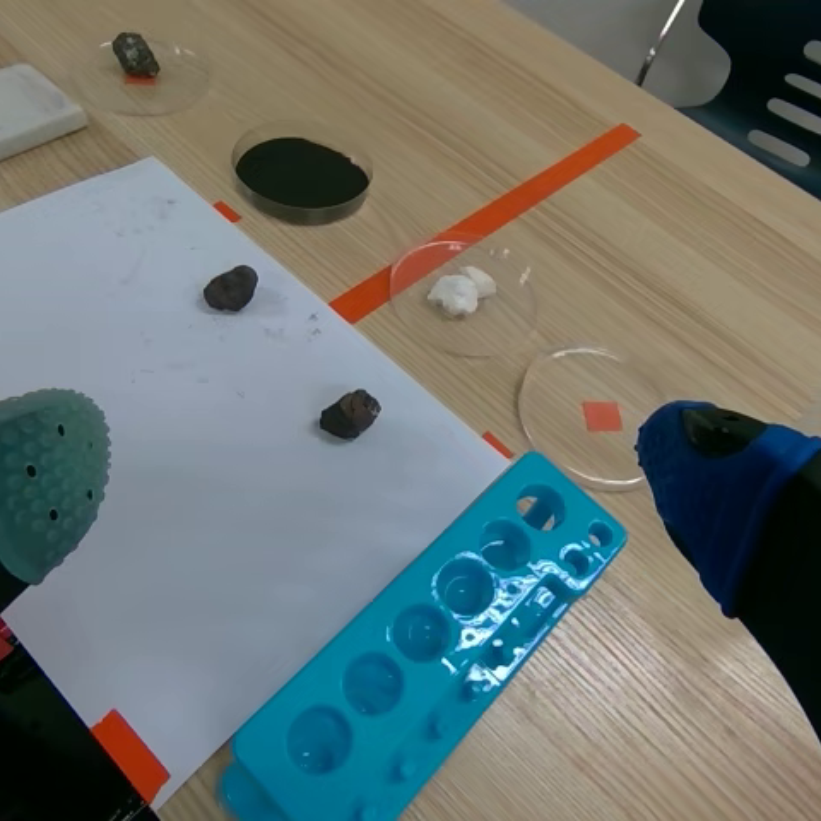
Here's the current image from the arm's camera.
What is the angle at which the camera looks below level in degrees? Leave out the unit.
56

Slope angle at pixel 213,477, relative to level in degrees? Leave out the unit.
0

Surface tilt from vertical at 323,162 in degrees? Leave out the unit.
87

